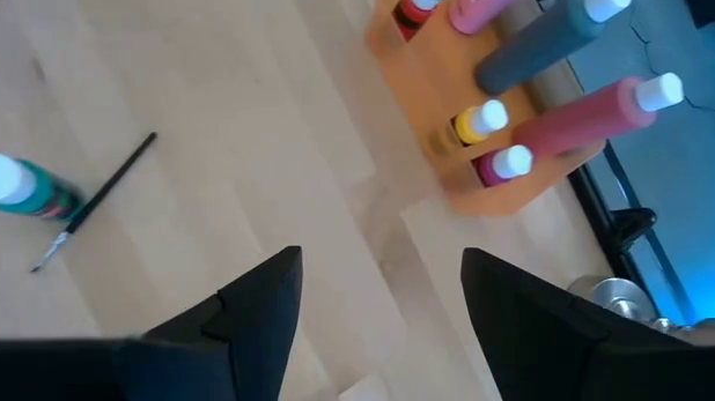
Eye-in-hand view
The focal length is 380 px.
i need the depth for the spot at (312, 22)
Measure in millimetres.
396mm
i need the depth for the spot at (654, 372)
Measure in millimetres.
48mm
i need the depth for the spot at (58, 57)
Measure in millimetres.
310mm
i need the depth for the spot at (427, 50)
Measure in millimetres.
442mm
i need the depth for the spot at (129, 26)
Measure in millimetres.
332mm
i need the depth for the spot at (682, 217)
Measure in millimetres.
1845mm
